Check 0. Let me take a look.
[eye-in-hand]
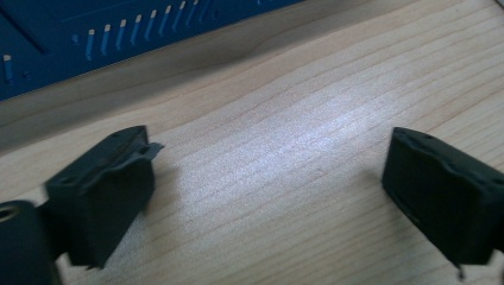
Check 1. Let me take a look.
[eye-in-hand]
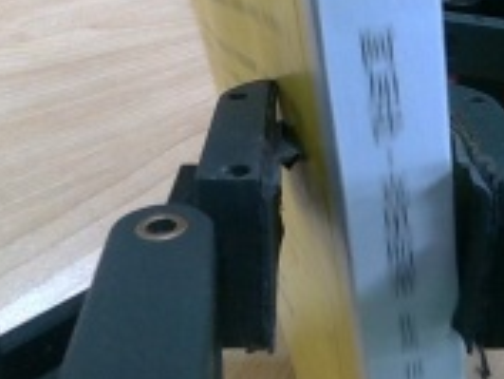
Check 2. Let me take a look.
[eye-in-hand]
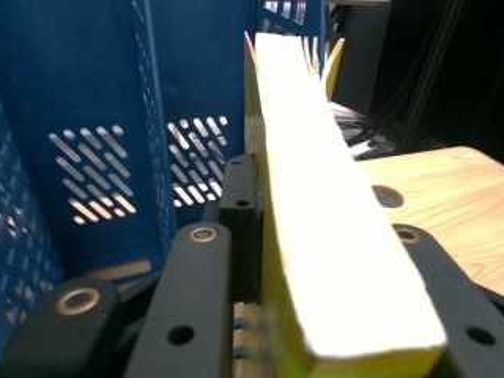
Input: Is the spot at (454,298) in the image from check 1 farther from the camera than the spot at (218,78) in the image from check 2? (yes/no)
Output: No.
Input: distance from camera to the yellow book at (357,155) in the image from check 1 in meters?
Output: 0.085m.
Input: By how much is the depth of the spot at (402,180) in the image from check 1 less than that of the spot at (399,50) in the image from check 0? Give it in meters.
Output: 0.041m.
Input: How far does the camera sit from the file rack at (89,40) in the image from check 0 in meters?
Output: 0.105m.
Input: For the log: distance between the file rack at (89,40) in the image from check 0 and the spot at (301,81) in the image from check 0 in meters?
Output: 0.092m.
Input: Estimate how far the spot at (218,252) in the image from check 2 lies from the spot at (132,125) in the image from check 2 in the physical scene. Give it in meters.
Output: 0.209m.
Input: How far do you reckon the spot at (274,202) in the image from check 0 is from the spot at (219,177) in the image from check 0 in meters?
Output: 0.023m.
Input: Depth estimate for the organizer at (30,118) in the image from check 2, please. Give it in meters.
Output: 0.230m.
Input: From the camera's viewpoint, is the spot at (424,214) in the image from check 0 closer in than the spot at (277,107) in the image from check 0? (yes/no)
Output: Yes.
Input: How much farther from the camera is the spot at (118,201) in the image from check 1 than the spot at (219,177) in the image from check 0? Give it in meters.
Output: 0.184m.
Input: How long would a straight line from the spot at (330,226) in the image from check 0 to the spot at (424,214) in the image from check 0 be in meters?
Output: 0.032m.
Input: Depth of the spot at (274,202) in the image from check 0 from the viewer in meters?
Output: 0.097m.
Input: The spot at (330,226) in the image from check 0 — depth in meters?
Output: 0.094m.
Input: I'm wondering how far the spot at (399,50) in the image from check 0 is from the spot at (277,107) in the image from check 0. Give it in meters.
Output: 0.071m.
